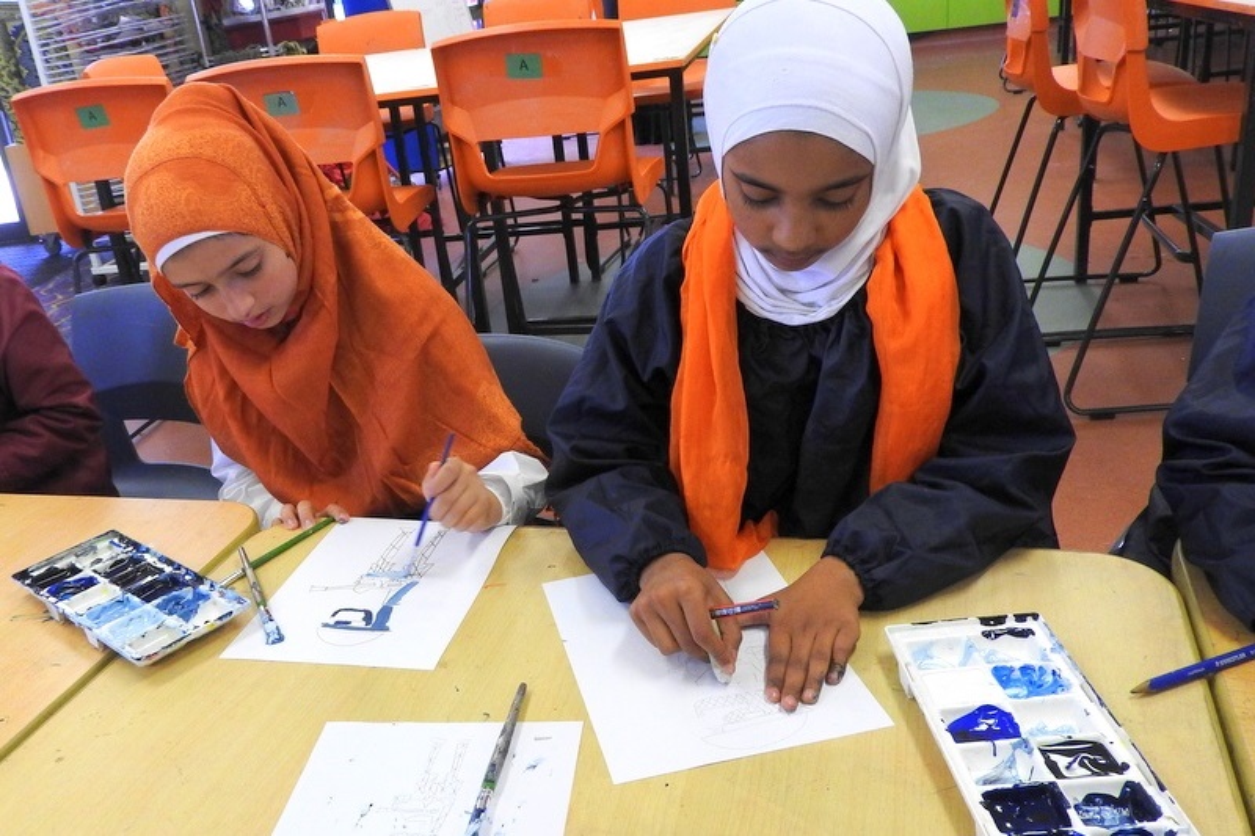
how far away is the orange scarf at (x=336, y=325) from the camera in this shot
Answer in inches. Number only.
Answer: 54.9
how far away is the navy blue jacket at (x=821, y=430) from the camera in this shot
Answer in inches. Number only.
Answer: 48.5
how far away is the pencil sketch on paper at (x=689, y=690) from the camera in this shot
Answer in inches. Number only.
Answer: 40.3
how far away is the surface at (x=990, y=435) from the camera in this shot
Answer in inches. Number only.
Answer: 46.9
how far away is the blue pencil at (x=425, y=510) from the camera in this shot
Answer in inches. Number only.
Answer: 47.9
how far away is the surface at (x=802, y=678) from the camera in this shot
Answer in inches. Number only.
Answer: 39.8
Answer this for the image: the watercolor palette at (x=1029, y=733) closer to the camera than the surface at (x=549, y=620)? Answer yes or no.
Answer: yes
From where this photo was taken, how far away is the surface at (x=203, y=174) in inches? Number only.
Answer: 50.5
